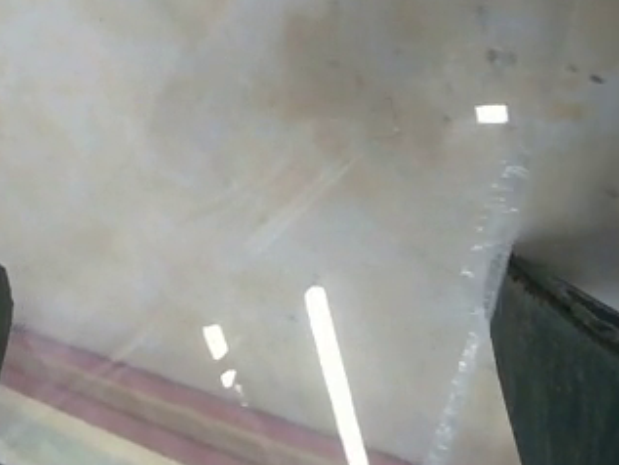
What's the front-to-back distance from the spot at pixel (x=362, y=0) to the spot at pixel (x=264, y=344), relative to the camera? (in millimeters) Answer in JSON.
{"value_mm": 79}
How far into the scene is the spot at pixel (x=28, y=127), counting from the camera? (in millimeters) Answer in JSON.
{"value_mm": 224}
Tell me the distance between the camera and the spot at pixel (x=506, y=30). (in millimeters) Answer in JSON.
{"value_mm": 123}
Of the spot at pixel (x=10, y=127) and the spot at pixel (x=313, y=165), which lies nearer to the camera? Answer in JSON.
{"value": "spot at pixel (x=313, y=165)"}
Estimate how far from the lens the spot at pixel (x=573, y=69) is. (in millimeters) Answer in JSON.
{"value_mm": 121}
